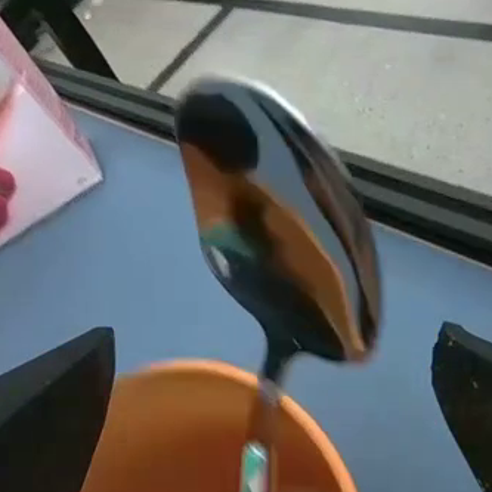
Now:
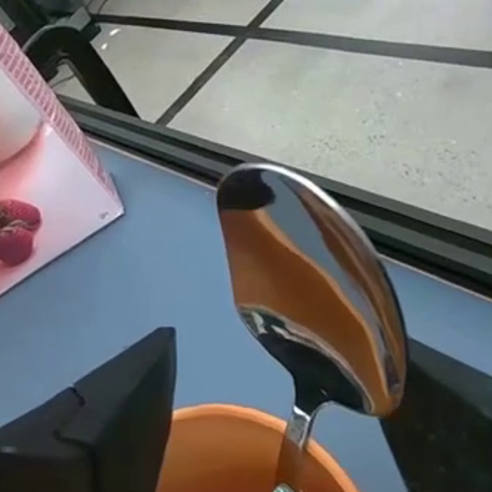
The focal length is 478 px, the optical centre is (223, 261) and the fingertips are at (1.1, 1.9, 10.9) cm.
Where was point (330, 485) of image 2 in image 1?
[306, 445]
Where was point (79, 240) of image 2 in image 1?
[56, 206]
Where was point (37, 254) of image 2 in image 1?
[13, 222]
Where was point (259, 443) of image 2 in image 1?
[232, 400]
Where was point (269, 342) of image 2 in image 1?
[235, 287]
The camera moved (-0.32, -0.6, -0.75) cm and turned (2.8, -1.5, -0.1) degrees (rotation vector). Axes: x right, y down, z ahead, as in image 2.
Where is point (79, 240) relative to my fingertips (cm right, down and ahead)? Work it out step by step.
In image 1: (56, 206)
Lens distortion: small
With the camera's turn undone = (56, 206) rotated by (-2.8, 1.5, 0.1) degrees = (71, 230)
Disparity in y = 230 - 240 = -10 px
Pixels from centre = 230 - 261 = -31 px
Depth = (focal length * move down - pixels from centre * move ahead) / disparity = (478 * (-0.6) - (-31) * (-0.75)) / (-10) = (-286.8 - 23.25) / (-10) = -310.05 / (-10) = 31.0 cm
Right of the camera = (x - centre x) * depth / focal length = (79 - 223) * 31.0 / 478 = -9.3 cm
Down from the camera = (y - centre y) * depth / focal length = (240 - 261) * 31.0 / 478 = -1.4 cm
From the fingertips = (right, down, depth) - fingertips = (-9.3, -1.4, 31.0) - (1.1, 1.9, 10.9) = (-10.4, -3.3, 20.1) cm
Between the fingers? no
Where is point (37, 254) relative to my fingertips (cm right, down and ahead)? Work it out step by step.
In image 1: (13, 222)
Lens distortion: small
With the camera's turn undone = (13, 222) rotated by (-2.8, 1.5, 0.1) degrees = (28, 245)
Disparity in x = 28 - 37 = -9 px, too small to triangulate
Depth ~ 31.3 cm
Right of the camera = (x - centre x) * depth / focal length = (37 - 223) * 31.3 / 478 = -12.2 cm
Down from the camera = (y - centre y) * depth / focal length = (254 - 261) * 31.3 / 478 = -0.5 cm
From the fingertips = (right, down, depth) - fingertips = (-12.2, -0.5, 31.3) - (1.1, 1.9, 10.9) = (-13.3, -2.4, 20.4) cm
Between the fingers? no
